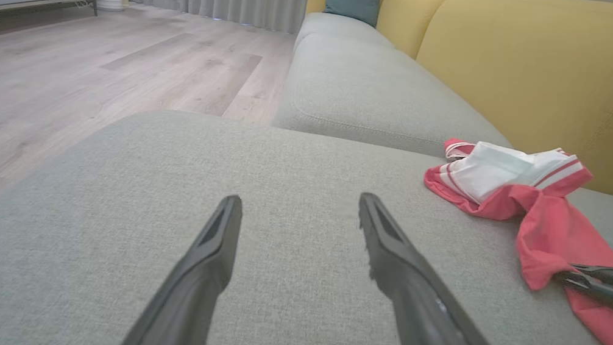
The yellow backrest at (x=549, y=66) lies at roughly 70cm from the camera.
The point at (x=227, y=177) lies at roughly 31cm from the camera.
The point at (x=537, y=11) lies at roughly 80cm from the camera.
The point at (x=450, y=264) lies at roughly 26cm from the camera.
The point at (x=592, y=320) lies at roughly 23cm from the camera.
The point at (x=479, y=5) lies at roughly 108cm from the camera.
